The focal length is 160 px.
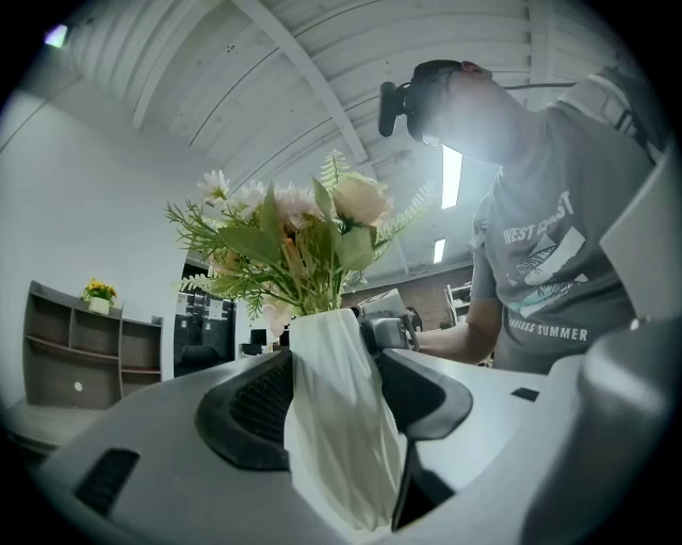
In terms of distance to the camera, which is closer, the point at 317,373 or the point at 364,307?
the point at 317,373

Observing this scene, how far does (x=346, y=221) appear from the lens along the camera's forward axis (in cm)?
11.3

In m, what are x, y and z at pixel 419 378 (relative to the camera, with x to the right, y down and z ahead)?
(0.040, 0.055, 0.069)

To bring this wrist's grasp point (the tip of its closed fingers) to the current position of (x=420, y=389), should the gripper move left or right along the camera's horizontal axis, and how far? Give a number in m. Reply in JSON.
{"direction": "right", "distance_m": 0.033}

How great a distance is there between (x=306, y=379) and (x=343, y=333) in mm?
42

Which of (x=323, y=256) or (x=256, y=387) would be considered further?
(x=323, y=256)

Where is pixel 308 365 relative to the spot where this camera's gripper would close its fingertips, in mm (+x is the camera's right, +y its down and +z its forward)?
(-30, 12, -9)

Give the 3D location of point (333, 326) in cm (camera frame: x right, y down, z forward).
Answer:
(-0.6, 3.7, 10.6)

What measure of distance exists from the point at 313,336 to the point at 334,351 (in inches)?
0.67

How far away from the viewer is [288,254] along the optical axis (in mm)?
112

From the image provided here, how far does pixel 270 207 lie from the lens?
10.6 cm

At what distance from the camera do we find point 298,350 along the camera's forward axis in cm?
10.4

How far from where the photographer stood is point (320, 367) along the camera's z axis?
99mm

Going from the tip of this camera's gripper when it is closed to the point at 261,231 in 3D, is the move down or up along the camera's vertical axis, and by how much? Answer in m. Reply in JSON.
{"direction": "up", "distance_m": 0.082}

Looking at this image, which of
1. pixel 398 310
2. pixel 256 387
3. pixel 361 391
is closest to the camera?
pixel 256 387

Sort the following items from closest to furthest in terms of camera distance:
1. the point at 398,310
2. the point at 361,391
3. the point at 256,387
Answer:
the point at 256,387 < the point at 361,391 < the point at 398,310

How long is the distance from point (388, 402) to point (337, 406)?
3.6 centimetres

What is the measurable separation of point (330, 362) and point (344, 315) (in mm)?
33

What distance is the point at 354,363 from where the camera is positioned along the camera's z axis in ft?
0.324

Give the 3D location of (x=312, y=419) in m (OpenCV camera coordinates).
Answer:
(-0.020, 0.104, 0.088)

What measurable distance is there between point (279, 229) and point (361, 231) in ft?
0.193

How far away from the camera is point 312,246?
11.4 centimetres

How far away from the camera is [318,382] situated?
0.317 ft

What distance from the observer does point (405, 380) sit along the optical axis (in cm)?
7.9

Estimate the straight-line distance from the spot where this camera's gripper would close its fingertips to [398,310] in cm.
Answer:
12.7

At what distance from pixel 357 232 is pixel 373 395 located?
11.4 centimetres

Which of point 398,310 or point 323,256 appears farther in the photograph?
point 398,310
